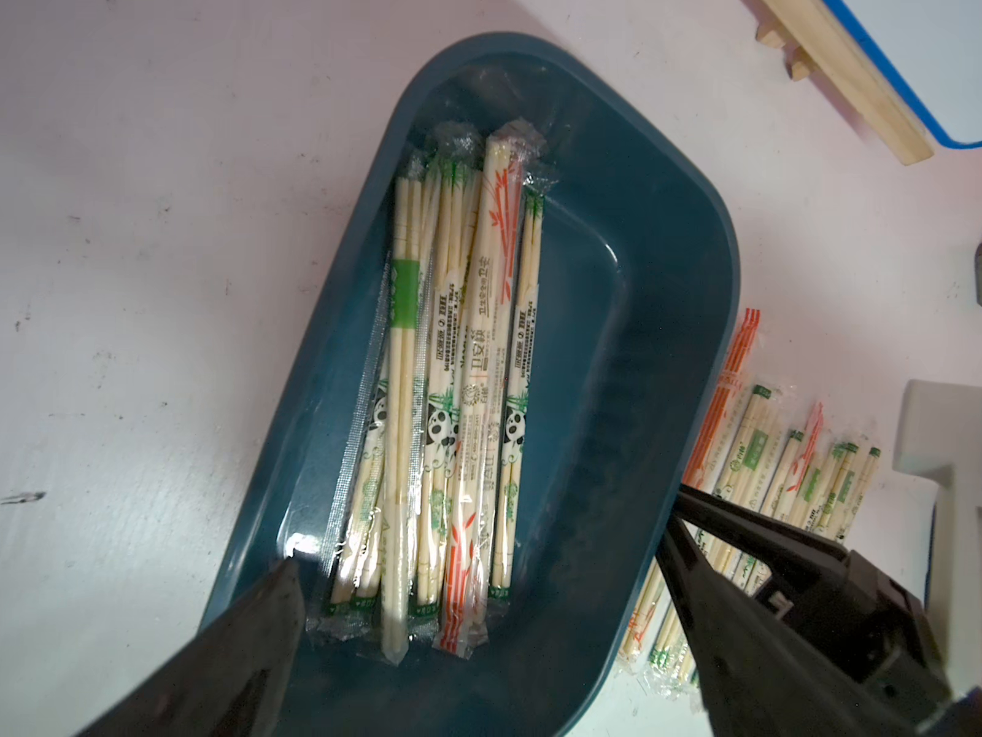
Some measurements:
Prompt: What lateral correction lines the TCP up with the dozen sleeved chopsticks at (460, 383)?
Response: Left by 13 millimetres

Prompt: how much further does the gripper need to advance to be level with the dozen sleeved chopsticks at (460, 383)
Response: Approx. 110 millimetres

